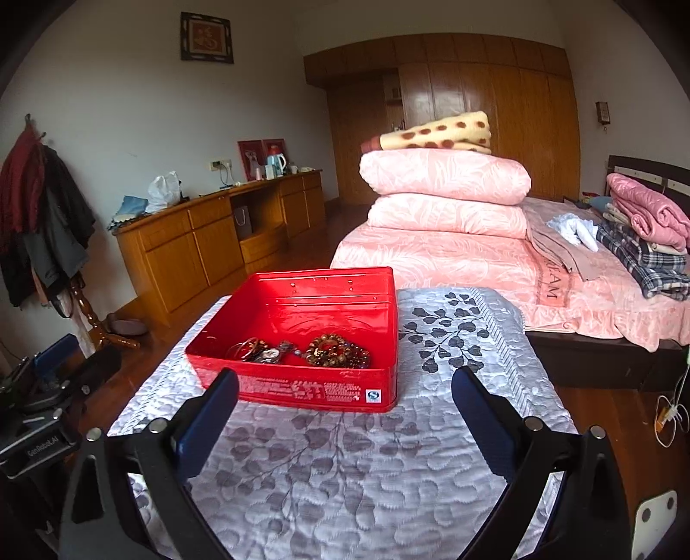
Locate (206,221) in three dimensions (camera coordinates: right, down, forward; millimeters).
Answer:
(-946, -493, 1582)

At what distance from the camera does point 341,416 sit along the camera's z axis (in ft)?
0.860

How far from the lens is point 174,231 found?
53.95 inches

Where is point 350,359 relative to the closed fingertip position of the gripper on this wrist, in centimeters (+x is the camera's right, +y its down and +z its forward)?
(0.5, 4.5, 18.8)

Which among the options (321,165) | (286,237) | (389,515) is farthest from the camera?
(321,165)

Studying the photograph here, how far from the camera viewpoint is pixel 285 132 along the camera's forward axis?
2.803 metres

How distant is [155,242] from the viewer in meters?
1.259

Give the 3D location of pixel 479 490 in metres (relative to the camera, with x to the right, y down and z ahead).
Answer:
(0.116, 0.171, 0.160)

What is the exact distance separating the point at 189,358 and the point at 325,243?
2278mm

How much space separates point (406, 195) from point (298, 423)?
89.9cm

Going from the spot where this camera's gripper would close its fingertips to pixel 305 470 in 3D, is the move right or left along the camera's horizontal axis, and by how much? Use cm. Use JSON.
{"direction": "left", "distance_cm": 3.9}

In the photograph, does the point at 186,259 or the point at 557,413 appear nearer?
the point at 557,413

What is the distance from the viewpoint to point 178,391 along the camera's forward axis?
0.298 metres

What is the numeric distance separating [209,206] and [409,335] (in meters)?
1.721

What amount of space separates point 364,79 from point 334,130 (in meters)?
1.015

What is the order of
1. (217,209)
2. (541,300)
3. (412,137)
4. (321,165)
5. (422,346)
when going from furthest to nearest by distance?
(321,165), (217,209), (412,137), (541,300), (422,346)

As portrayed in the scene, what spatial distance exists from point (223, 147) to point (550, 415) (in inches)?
108.75

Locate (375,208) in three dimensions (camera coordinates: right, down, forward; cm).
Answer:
(12.3, -34.1, 102.3)

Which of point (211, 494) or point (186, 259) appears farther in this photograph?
point (186, 259)

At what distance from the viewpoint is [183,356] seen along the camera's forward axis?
0.368m

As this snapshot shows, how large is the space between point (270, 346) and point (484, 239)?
0.812 m

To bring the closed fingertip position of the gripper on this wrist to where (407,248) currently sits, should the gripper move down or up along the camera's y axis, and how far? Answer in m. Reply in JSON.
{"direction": "up", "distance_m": 0.186}

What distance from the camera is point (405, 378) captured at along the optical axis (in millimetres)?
299

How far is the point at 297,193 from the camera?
98.59 inches

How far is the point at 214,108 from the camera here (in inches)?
71.46

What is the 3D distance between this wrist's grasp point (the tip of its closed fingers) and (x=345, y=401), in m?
0.146

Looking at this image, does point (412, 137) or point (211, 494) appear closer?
point (211, 494)
